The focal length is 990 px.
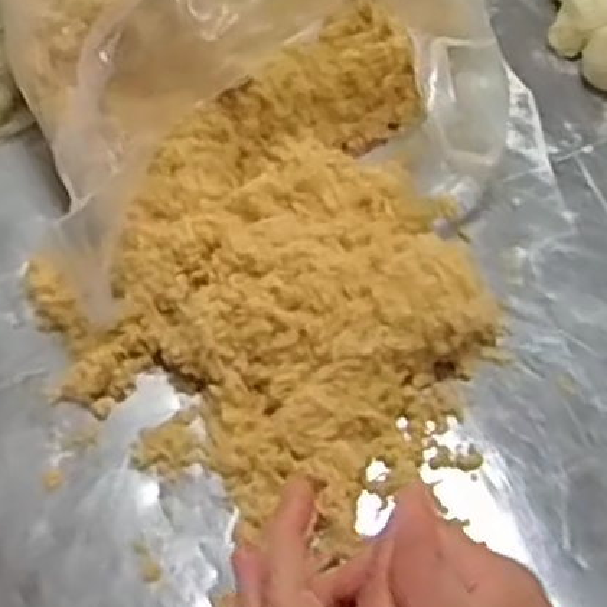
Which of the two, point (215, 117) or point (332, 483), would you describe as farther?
point (215, 117)

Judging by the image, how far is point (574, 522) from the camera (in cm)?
51.9

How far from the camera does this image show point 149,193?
553 millimetres

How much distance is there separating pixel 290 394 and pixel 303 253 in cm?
7.4

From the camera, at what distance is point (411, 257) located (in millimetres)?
528

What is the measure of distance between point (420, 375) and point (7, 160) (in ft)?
0.980

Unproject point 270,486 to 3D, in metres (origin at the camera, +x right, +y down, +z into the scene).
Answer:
(-0.016, 0.091, 0.517)

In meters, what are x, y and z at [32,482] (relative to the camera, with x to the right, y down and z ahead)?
(-0.139, 0.091, 0.537)

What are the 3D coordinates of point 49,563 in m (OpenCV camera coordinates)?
(-0.124, 0.126, 0.517)

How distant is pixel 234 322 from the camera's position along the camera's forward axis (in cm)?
52.8

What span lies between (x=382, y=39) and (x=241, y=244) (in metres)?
0.172

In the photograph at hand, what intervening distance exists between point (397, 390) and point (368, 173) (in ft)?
0.450

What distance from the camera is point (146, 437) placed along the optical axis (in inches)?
21.33

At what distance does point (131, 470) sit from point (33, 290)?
12.1cm

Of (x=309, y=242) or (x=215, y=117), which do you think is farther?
(x=215, y=117)

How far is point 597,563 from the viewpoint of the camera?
1.675 ft

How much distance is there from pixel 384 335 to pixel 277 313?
5.7cm

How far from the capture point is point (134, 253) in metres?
0.550

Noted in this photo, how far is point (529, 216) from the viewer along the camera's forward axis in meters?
0.612

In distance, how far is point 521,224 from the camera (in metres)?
0.610
